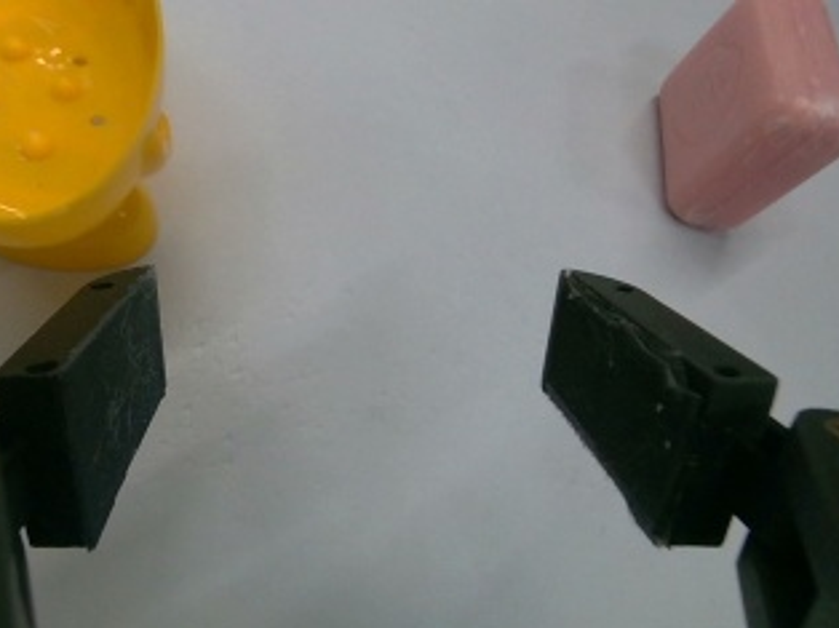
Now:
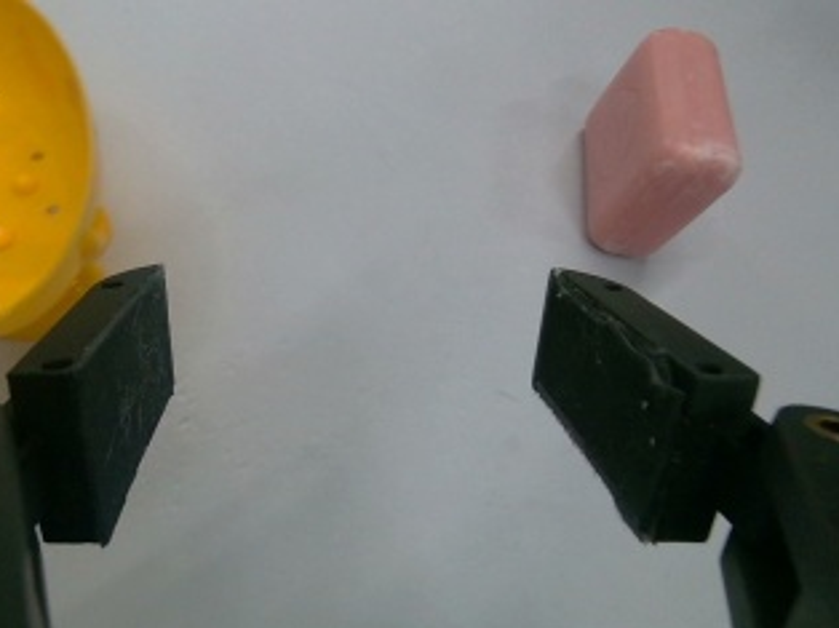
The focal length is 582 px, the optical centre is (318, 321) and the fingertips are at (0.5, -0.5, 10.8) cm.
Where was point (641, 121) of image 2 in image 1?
[746, 76]
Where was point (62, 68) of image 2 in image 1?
out of view
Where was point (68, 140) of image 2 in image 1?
[116, 47]
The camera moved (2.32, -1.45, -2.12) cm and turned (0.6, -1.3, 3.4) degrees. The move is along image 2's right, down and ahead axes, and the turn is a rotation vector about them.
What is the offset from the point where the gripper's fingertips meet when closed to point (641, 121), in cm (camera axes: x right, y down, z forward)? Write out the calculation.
Same point in image 1: (746, 76)
Lens distortion: small
With the camera's turn undone = (746, 76) rotated by (-0.6, 1.3, -3.4) degrees = (749, 53)
Disparity in x = 749 − 641 = 108 px
Pixels from centre = 749 − 318 = 431 px
Depth = (focal length × move right − pixels from centre × move ahead) ÷ disparity = (582 × 2.32 − 431 × (-2.12)) ÷ 108 = (1350.24 − (-913.72)) ÷ 108 = 2263.96 ÷ 108 = 21.0 cm
Right of the camera ≈ 11.8 cm
Down from the camera ≈ -7.3 cm
Offset = (right, down, depth) − fingertips = (11.8, -7.3, 21.0) − (0.5, -0.5, 10.8) = (11.3, -6.8, 10.2) cm
Between the fingers? no
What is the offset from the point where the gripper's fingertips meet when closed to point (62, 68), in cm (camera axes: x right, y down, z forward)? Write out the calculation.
Same point in image 1: out of view, so can't triangulate
Depth by eye ≈ 17.8 cm
Right of the camera = (x − centre x) × depth ÷ focal length = (62 − 318) × 17.8 ÷ 582 = -7.8 cm
Down from the camera = (y − centre y) × depth ÷ focal length = (68 − 321) × 17.8 ÷ 582 = -7.7 cm
Offset = (right, down, depth) − fingertips = (-7.8, -7.7, 17.8) − (0.5, -0.5, 10.8) = (-8.3, -7.2, 7.0) cm
Between the fingers? no
